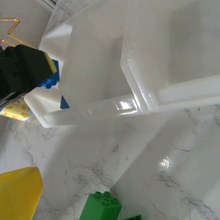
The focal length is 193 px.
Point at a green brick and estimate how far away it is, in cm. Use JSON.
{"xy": [101, 206], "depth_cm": 22.3}
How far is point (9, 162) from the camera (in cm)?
47.8
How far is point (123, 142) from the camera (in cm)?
27.6
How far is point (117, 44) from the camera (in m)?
0.36
